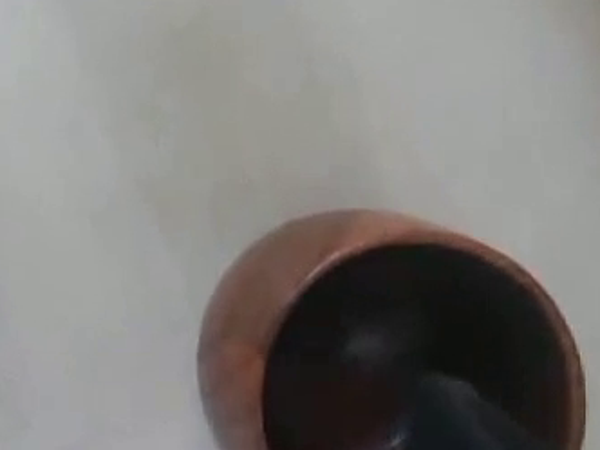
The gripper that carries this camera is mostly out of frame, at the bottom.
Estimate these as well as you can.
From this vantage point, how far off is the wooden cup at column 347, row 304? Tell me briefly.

Roughly 237 mm.

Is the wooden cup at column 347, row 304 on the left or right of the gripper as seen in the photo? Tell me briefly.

right

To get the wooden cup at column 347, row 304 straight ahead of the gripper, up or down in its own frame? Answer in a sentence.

Shift down.

